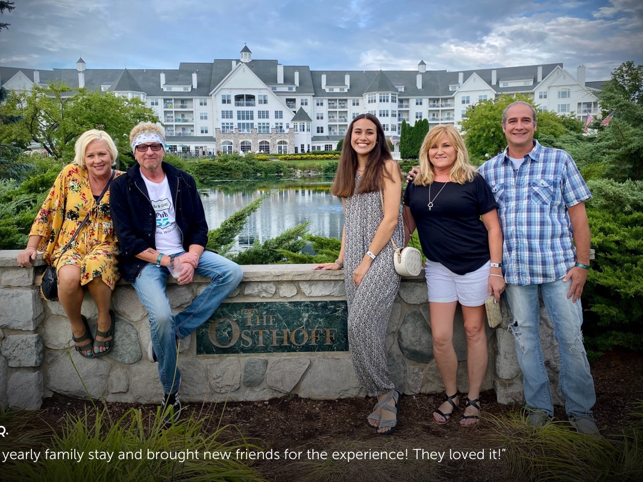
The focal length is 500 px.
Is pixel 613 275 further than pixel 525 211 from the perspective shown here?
Yes

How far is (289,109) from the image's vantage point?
62546mm

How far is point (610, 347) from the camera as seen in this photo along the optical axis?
375 centimetres

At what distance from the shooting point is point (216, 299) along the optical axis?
316 cm

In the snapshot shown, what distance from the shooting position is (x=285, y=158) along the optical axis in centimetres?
5267

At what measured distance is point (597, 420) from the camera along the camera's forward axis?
121 inches

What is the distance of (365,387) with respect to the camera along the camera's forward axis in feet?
10.1

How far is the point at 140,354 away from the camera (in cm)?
331

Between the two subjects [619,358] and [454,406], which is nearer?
[454,406]

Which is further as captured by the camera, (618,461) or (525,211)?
(525,211)

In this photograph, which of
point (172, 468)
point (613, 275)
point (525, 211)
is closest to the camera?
point (172, 468)

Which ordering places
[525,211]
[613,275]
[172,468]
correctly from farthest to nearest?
[613,275] > [525,211] > [172,468]

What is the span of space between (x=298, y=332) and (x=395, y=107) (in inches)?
2635

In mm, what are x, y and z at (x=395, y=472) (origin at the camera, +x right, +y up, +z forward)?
(374, -1176, 2527)

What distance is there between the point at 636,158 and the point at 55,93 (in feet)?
102

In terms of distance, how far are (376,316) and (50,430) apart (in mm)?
2083

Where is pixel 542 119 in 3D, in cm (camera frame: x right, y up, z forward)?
(1375, 755, 3099)

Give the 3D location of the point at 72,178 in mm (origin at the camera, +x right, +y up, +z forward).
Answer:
(-1604, 405, 3163)

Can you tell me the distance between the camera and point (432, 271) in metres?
3.03

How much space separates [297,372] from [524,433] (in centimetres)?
144

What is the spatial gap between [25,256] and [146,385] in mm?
1139

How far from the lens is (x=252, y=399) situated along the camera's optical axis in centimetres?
340

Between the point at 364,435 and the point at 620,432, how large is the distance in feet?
4.83
